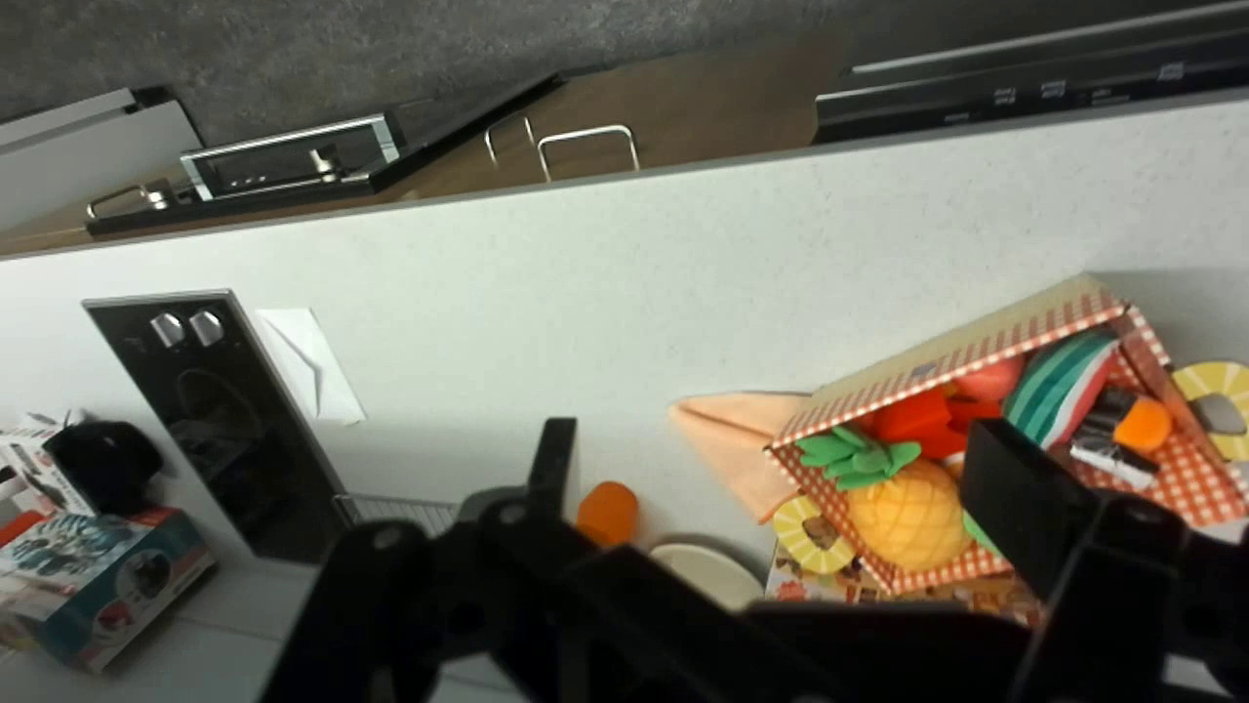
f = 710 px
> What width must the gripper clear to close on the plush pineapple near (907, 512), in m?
0.077 meters
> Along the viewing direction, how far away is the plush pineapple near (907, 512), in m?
0.552 meters
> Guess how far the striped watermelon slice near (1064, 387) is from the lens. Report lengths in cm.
49.0 centimeters
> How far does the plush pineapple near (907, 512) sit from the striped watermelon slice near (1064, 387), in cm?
14.3 centimeters
